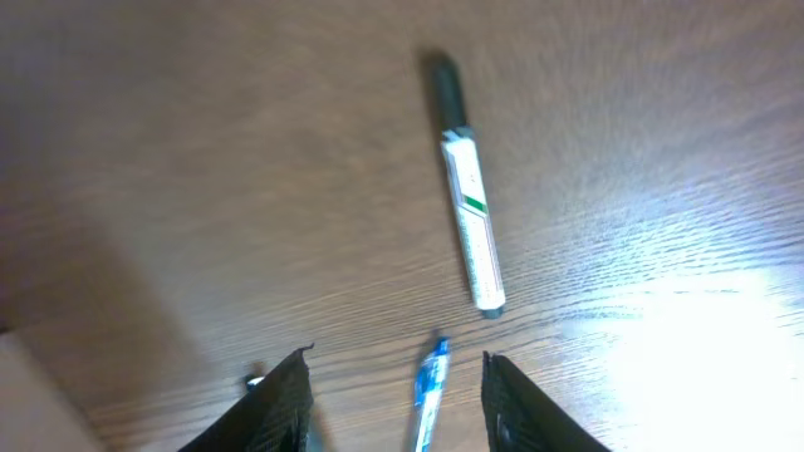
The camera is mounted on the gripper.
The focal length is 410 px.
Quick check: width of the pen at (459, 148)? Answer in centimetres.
1.6 cm.

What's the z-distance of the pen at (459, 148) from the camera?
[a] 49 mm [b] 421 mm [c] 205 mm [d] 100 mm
[c]

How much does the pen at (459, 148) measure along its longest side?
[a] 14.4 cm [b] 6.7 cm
[a]

